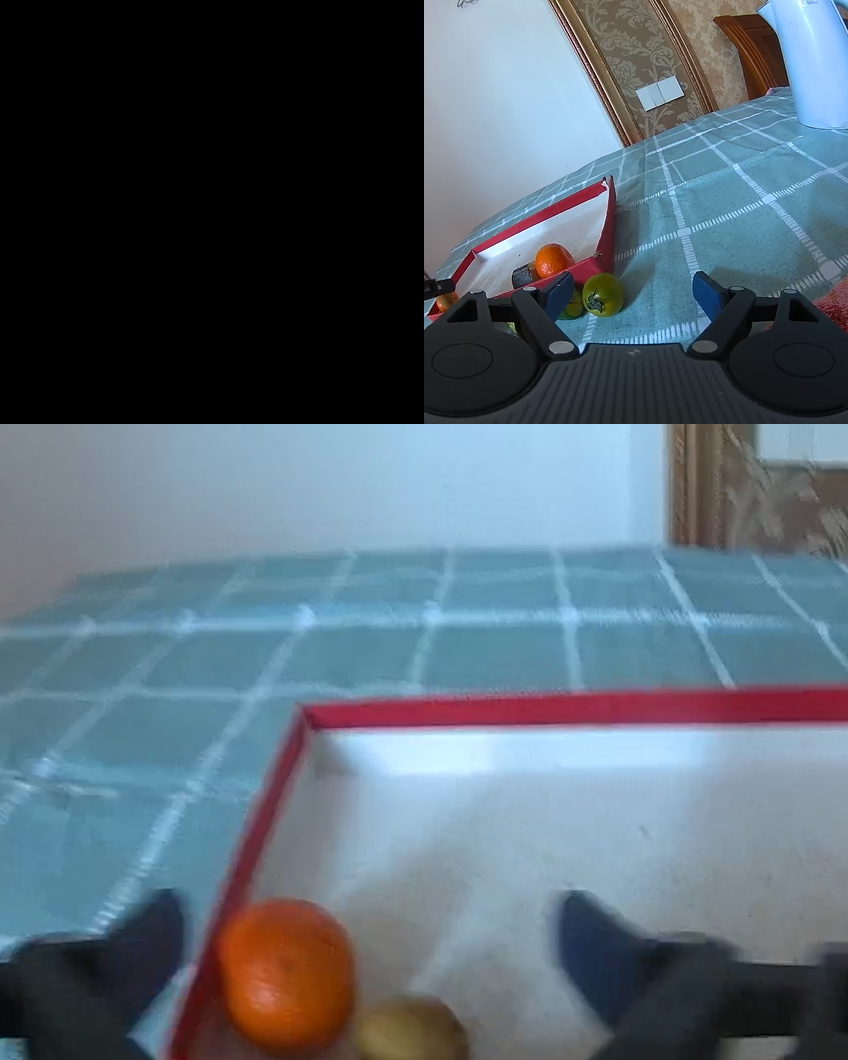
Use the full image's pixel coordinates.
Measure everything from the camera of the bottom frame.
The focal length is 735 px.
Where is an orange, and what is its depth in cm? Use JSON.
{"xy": [285, 975], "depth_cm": 17.7}
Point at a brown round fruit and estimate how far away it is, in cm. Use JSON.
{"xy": [414, 1042], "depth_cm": 16.4}
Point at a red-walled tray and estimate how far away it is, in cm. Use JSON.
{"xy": [600, 702], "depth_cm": 30.0}
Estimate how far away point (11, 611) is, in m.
0.830
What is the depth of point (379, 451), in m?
0.800
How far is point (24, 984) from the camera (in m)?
0.083
